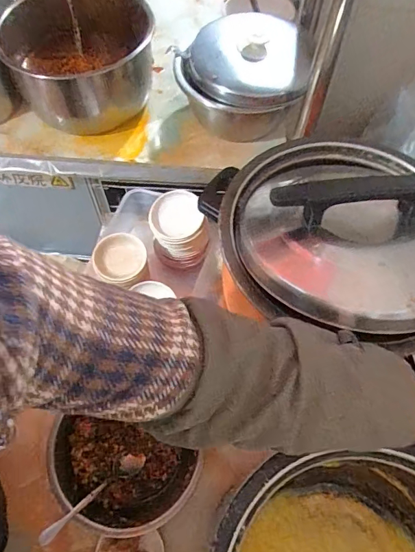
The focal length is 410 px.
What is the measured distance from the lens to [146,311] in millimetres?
284

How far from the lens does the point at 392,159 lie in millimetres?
626

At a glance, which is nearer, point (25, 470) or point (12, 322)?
point (12, 322)

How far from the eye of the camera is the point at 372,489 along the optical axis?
534 mm

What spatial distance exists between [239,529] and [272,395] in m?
0.161

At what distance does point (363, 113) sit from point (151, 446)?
990mm

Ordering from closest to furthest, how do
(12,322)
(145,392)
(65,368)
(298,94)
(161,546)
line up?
(12,322), (65,368), (145,392), (161,546), (298,94)

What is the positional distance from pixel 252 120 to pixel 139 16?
14.25 inches

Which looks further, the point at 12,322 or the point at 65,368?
the point at 65,368

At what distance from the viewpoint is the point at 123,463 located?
0.611 meters

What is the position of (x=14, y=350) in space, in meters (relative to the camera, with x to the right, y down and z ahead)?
(-0.097, 0.038, 0.205)

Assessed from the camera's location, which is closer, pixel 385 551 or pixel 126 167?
pixel 385 551

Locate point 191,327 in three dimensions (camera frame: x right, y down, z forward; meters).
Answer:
(-0.012, 0.037, 0.301)

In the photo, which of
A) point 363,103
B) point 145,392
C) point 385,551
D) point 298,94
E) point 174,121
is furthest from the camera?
point 363,103

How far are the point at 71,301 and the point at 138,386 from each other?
0.070m

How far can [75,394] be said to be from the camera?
25.3 centimetres

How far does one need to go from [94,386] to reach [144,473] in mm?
423

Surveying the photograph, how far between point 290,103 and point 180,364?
617mm

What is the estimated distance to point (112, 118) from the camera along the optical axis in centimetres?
85.0

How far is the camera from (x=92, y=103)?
81.6 cm

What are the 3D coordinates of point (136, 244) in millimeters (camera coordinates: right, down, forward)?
(-121, -55, 702)

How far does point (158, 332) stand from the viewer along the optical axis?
28.0 cm

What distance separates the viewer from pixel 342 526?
1.684 feet
